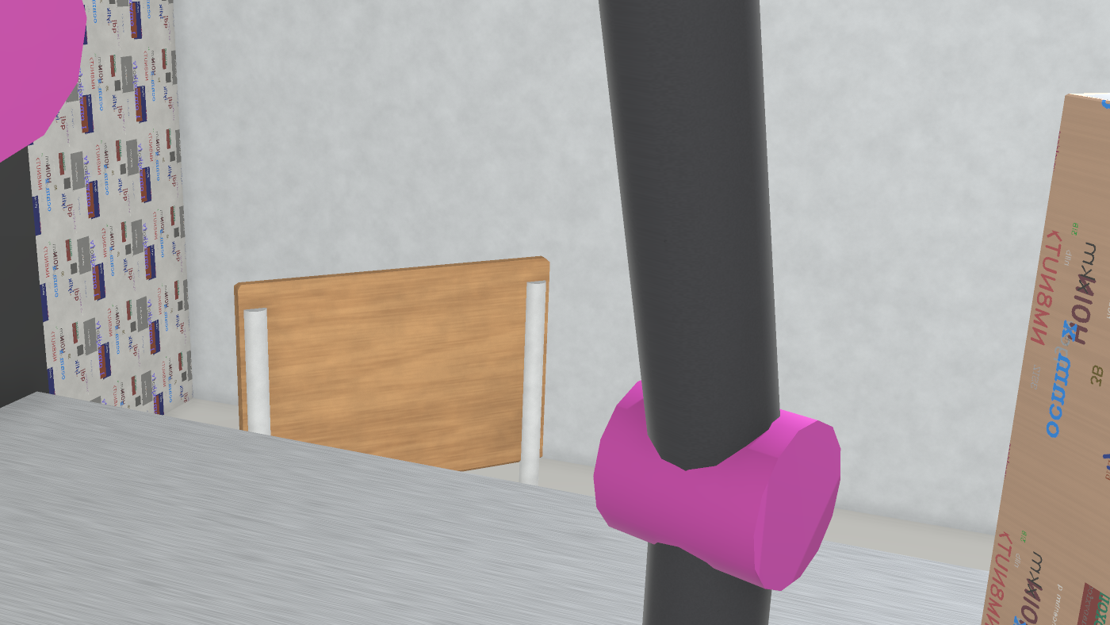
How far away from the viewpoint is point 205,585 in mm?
643

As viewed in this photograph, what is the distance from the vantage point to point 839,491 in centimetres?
290.0

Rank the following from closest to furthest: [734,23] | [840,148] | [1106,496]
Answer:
1. [734,23]
2. [1106,496]
3. [840,148]

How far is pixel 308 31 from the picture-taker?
3.014 metres

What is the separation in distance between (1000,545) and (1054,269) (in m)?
0.123

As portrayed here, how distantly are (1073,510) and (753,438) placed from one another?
163 millimetres

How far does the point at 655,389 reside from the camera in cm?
40.9

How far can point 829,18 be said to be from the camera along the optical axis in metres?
2.622

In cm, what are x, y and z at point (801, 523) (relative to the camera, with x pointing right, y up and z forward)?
(8.5, -7.3, 42.7)

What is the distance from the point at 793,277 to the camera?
279.7cm

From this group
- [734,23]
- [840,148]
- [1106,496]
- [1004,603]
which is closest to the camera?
[734,23]

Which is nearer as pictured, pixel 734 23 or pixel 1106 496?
pixel 734 23

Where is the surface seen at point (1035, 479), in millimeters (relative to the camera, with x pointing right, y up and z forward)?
(196, -68, 505)

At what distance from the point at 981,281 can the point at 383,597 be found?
7.472 ft

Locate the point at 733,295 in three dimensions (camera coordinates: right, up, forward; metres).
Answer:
(0.055, 0.005, 0.382)

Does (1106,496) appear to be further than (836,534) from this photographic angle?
No

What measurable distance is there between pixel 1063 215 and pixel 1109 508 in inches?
4.47

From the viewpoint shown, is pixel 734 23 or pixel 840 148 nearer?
pixel 734 23

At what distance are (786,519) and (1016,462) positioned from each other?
15.0 cm

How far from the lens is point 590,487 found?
297.1cm

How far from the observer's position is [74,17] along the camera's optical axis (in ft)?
0.852

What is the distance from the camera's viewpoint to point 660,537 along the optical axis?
1.420ft
